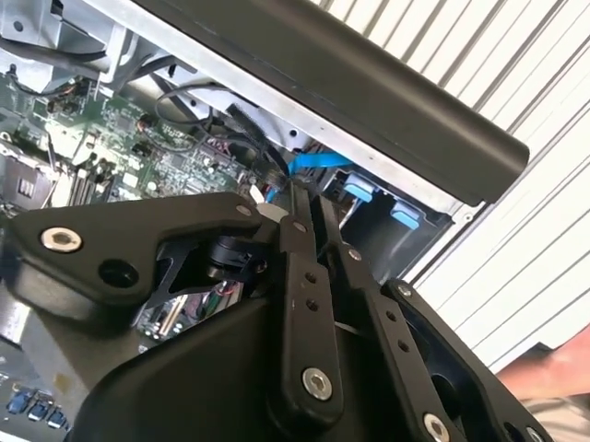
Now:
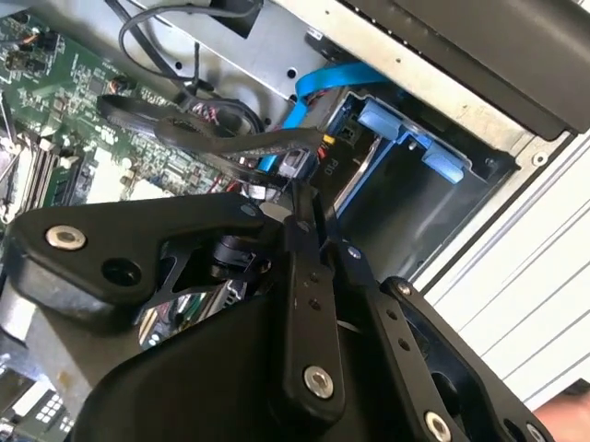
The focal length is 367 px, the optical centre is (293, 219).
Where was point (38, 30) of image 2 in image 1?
[74, 81]
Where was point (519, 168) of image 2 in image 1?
[454, 223]
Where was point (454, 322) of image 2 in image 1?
[430, 306]
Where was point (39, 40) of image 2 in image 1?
[76, 89]
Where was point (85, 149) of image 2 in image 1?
[113, 172]
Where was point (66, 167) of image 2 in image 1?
[101, 191]
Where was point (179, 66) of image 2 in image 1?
[193, 104]
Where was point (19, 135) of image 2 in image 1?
[58, 164]
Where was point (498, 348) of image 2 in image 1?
[466, 325]
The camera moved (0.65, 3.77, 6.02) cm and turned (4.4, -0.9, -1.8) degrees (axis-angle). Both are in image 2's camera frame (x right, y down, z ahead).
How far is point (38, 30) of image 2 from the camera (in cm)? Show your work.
In image 1: (74, 81)
Lens distortion: small
Corrected for the turn = (74, 81) rotated by (-4.4, 0.9, 1.8) degrees = (91, 107)
Disparity in y = 107 - 30 = 77 px
Pixels from centre = 107 - 219 = -112 px
Depth = (focal length × move down - pixels from centre × move ahead) / disparity = (367 × 3.77 - (-112) × 6.02) / 77 = (1383.59 - (-674.24)) / 77 = 2057.83 / 77 = 26.7 cm
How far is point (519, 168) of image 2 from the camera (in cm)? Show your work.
In image 1: (454, 223)
Lens distortion: small
Corrected for the turn = (454, 223) rotated by (-4.4, 0.9, 1.8) degrees = (461, 257)
Disparity in y = 257 - 168 = 89 px
Pixels from centre = 257 - 219 = 38 px
Depth = (focal length × move down - pixels from centre × move ahead) / disparity = (367 × 3.77 - 38 × 6.02) / 89 = (1383.59 - 228.76) / 89 = 1154.83 / 89 = 13.0 cm
